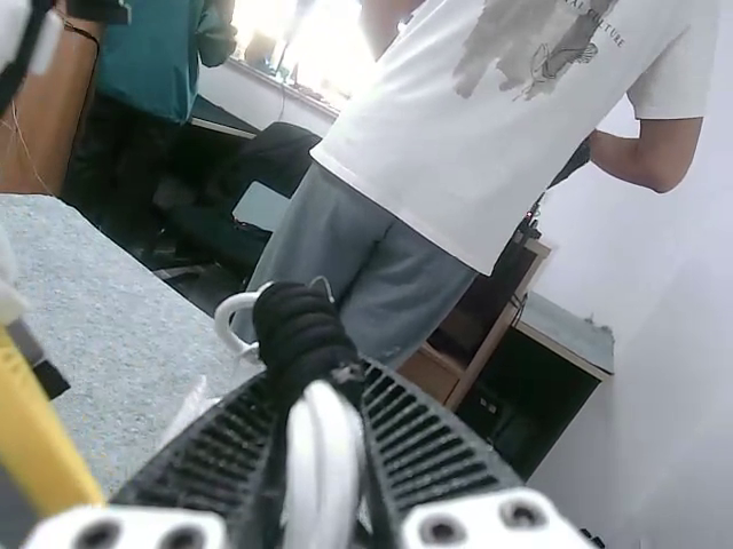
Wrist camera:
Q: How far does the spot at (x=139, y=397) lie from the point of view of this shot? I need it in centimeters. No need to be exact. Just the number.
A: 46
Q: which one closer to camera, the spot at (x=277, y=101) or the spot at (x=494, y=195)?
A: spot at (x=494, y=195)
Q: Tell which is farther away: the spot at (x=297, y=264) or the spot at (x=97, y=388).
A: spot at (x=297, y=264)
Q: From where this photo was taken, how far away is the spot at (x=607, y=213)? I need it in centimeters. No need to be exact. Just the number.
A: 169
